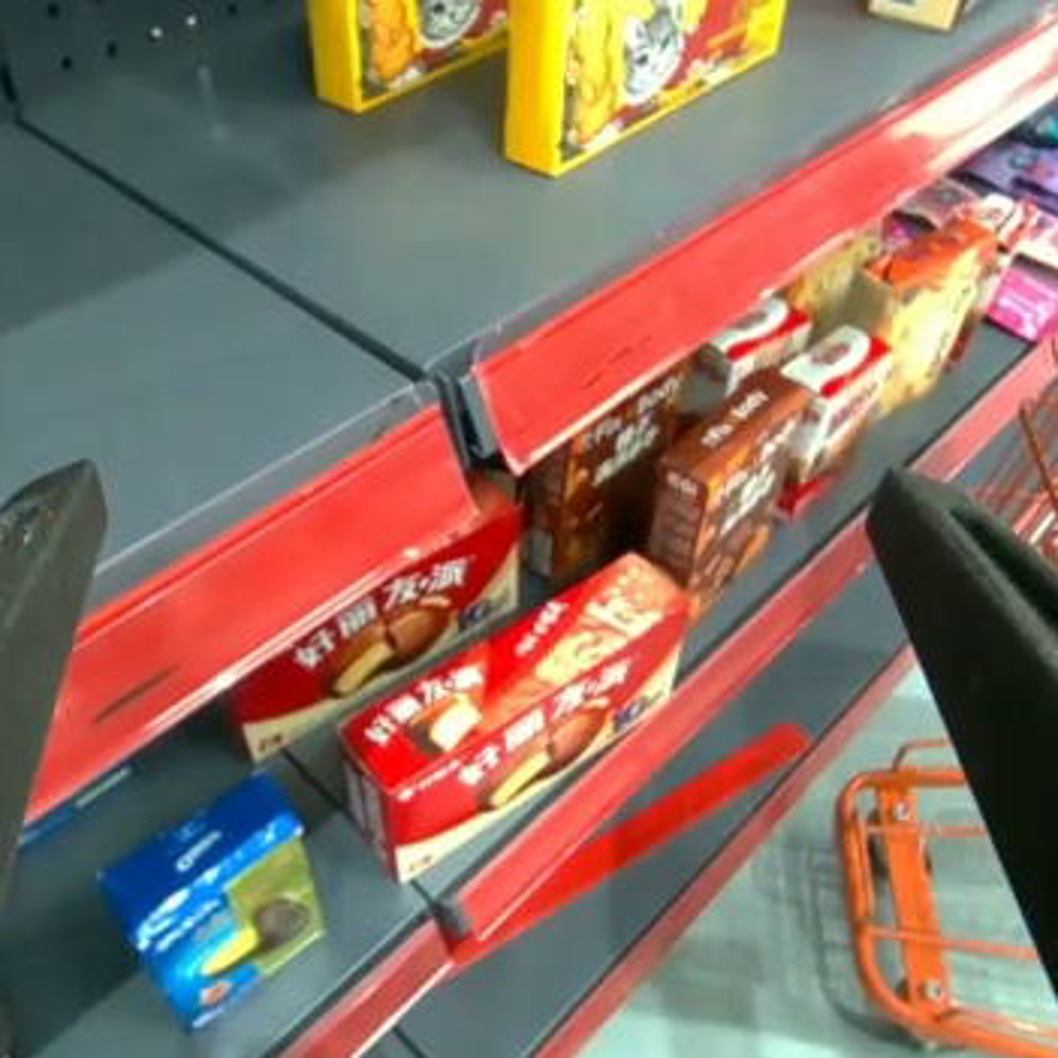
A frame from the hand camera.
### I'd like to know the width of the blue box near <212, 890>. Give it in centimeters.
9.0 cm

